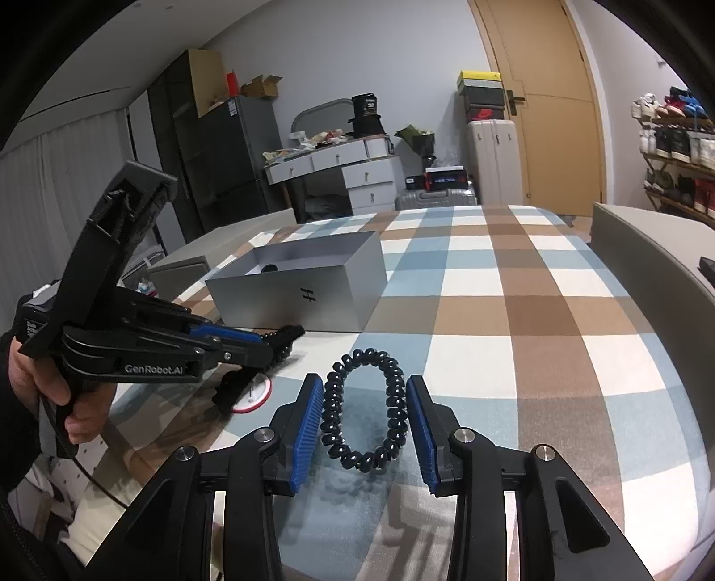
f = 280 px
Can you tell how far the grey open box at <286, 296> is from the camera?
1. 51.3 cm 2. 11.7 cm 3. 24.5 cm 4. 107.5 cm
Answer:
3.
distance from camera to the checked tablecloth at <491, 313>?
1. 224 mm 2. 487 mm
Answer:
1.
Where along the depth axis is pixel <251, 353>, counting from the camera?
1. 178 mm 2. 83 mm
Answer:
1.
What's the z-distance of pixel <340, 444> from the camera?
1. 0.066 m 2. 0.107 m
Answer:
2.
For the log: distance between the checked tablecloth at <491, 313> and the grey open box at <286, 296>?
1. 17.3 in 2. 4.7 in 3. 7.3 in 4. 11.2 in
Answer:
3.
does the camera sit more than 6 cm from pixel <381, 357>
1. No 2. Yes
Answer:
2.
